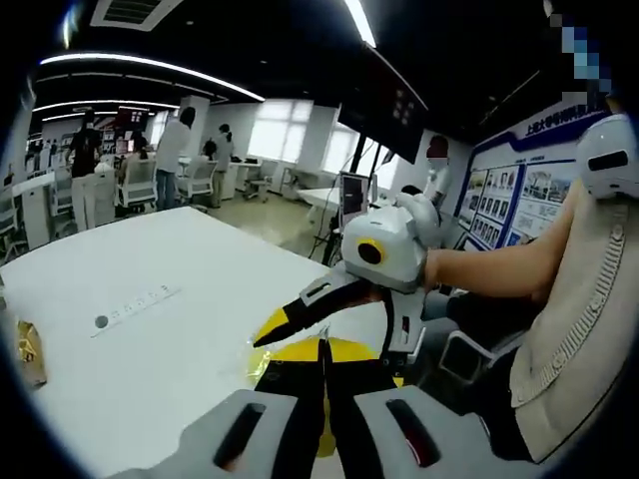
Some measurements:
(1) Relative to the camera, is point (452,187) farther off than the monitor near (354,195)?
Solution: yes
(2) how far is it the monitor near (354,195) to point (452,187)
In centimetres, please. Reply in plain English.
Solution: Measured in 3D, the distance from the monitor near (354,195) to point (452,187) is 394.4 cm.
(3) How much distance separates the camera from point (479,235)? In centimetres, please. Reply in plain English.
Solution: From the viewpoint of this photo, point (479,235) is 243.1 cm away.
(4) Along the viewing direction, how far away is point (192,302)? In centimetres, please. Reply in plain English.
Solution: The estimated depth of point (192,302) from the camera is 43.0 cm.
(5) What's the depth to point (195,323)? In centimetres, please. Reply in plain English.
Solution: In this image, the depth of point (195,323) is roughly 37.7 cm.
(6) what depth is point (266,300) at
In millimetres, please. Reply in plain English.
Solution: The distance from the camera to point (266,300) is 532 mm.
